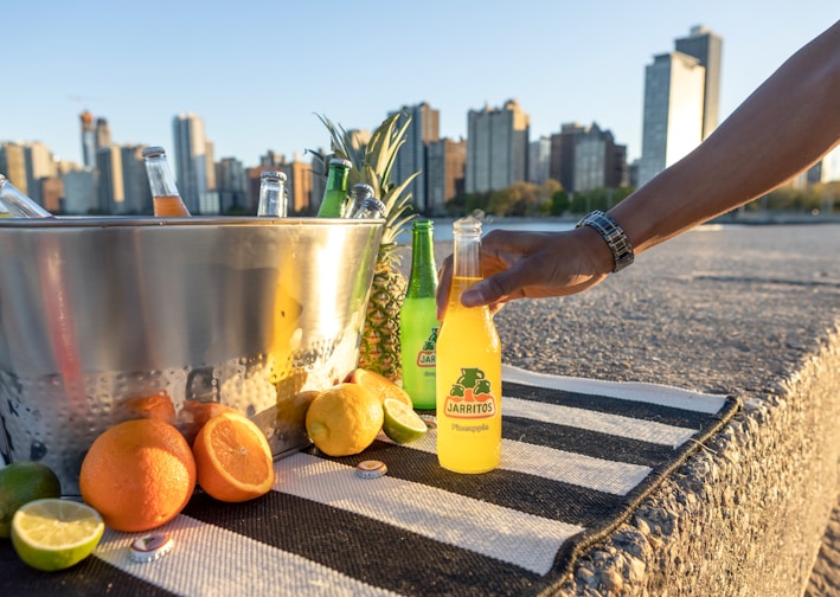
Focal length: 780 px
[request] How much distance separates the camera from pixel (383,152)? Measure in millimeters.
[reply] 1045 mm
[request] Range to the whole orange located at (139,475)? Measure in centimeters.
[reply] 60.9 cm
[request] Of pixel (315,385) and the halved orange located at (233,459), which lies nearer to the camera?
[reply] The halved orange located at (233,459)
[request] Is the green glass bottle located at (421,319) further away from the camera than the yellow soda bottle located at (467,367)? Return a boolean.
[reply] True
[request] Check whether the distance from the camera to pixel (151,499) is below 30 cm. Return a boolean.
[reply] False
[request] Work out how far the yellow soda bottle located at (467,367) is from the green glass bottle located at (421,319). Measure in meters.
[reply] 0.225 m
